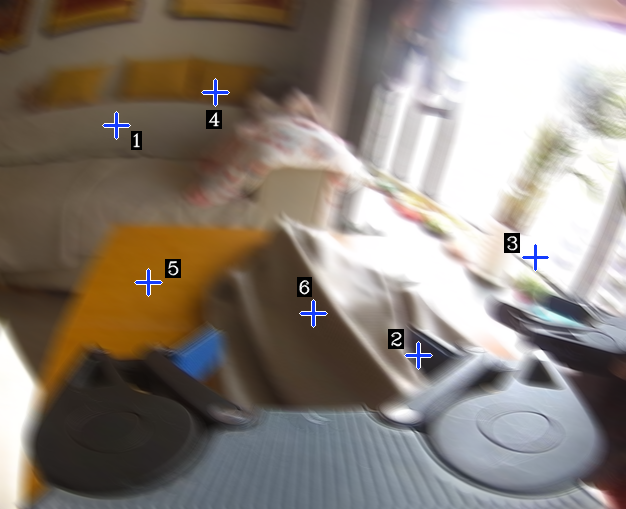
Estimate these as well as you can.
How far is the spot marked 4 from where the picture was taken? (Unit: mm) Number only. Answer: 1280
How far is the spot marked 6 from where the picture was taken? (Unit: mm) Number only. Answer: 268
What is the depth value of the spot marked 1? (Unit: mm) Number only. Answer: 1128
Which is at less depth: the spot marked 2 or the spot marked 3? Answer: spot marked 2
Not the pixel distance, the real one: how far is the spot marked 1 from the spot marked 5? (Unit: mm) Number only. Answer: 1325
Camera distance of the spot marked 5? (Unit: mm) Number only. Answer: 341
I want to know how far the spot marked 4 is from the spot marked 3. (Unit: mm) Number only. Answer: 2445
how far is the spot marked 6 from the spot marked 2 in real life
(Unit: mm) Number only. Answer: 152
